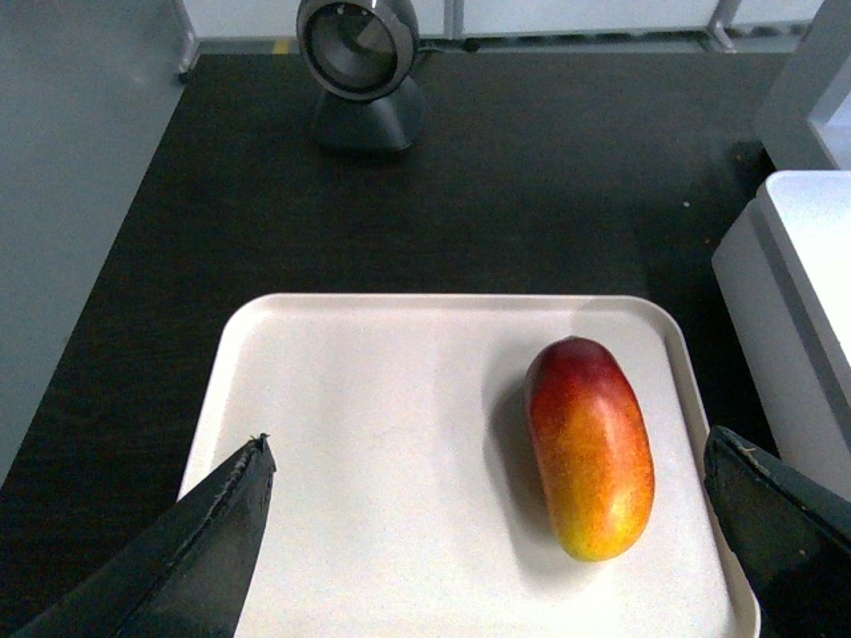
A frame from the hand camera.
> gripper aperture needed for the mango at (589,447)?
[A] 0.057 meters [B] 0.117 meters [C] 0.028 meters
[A]
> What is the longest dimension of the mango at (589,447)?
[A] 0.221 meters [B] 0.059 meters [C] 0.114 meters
[C]
